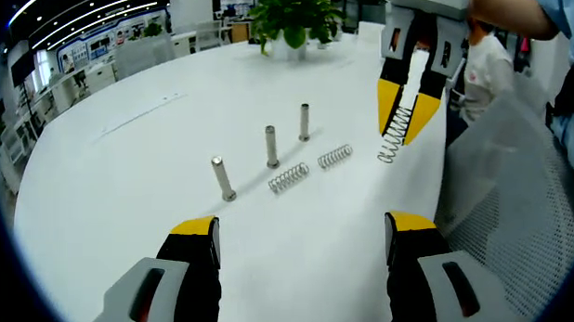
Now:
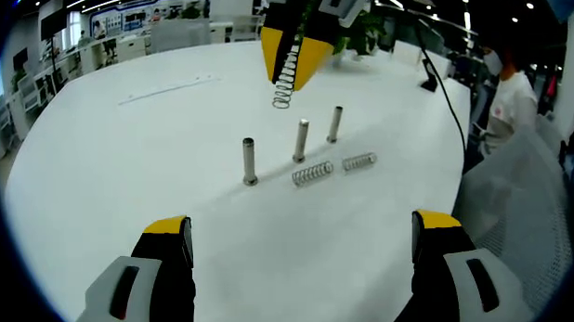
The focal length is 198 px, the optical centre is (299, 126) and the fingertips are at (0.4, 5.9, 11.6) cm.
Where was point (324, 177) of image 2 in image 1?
[301, 178]
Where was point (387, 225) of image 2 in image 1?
[372, 219]
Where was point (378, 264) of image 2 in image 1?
[367, 259]
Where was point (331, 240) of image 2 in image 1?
[316, 242]
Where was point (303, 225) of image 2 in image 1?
[287, 231]
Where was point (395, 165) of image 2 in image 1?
[371, 154]
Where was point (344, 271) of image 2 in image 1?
[333, 271]
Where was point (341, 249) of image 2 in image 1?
[327, 249]
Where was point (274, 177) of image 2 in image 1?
[252, 188]
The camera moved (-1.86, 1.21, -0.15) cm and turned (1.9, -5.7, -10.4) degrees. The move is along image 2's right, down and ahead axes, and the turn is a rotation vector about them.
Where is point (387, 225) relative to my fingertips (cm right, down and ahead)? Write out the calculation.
Same point in image 1: (372, 219)
Lens distortion: too large to triangulate
Depth by eye ≈ 18.5 cm
Right of the camera ≈ 10.0 cm
Down from the camera ≈ 11.2 cm
From the fingertips = (right, down, depth) - fingertips = (10.0, 11.2, 18.5) - (0.4, 5.9, 11.6) = (9.6, 5.3, 6.9) cm
If I closed now, would that point be between the fingertips? no
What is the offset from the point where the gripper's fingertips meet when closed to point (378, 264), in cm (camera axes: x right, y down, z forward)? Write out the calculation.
Same point in image 1: (367, 259)
Lens distortion: too large to triangulate
Depth by eye ≈ 14.5 cm
Right of the camera ≈ 7.7 cm
Down from the camera ≈ 13.3 cm
From the fingertips = (right, down, depth) - fingertips = (7.7, 13.3, 14.5) - (0.4, 5.9, 11.6) = (7.3, 7.4, 2.9) cm
If I closed now, would that point be between the fingertips? no
